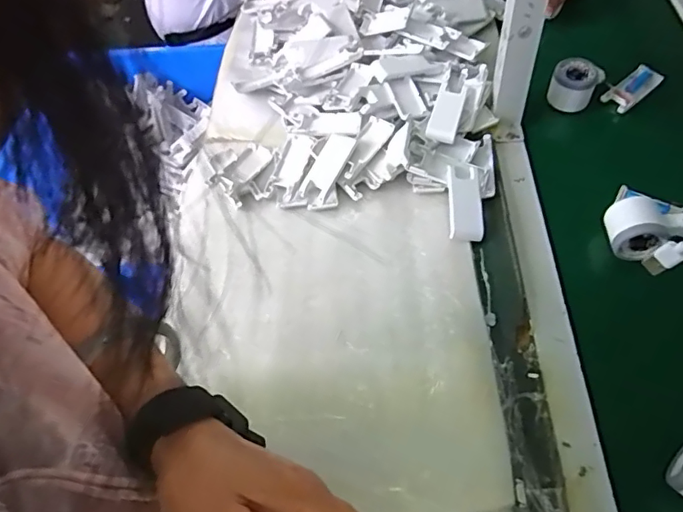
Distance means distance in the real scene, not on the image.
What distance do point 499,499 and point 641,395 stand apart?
22.9 centimetres

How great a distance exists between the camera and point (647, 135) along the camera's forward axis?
73.2 centimetres

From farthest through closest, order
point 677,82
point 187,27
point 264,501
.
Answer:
1. point 187,27
2. point 677,82
3. point 264,501

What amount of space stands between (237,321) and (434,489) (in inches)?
10.84

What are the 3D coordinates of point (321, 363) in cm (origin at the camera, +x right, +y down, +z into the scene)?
(-2.1, 11.3, 55.4)

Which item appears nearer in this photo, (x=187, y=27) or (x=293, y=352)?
(x=293, y=352)

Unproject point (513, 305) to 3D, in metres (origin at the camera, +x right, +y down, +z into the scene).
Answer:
(0.189, 0.054, 0.572)

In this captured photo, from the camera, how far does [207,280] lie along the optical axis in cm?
63.5

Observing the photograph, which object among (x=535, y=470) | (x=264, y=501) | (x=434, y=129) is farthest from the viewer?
(x=434, y=129)

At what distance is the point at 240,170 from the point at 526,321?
1.327 feet

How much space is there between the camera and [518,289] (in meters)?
0.580

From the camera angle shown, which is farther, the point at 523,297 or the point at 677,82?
the point at 677,82

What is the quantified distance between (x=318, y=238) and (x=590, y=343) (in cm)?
34.8

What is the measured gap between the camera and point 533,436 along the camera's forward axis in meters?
0.497

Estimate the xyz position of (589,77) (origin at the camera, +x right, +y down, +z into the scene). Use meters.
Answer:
(0.341, -0.246, 0.714)

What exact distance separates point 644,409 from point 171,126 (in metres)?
0.926

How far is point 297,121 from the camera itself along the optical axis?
0.747 m

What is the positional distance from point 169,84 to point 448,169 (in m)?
0.646

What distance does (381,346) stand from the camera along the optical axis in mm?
554

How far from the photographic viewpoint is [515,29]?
0.618m

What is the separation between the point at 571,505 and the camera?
0.462 m

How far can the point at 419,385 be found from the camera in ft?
1.720

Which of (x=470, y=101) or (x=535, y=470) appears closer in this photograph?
(x=535, y=470)
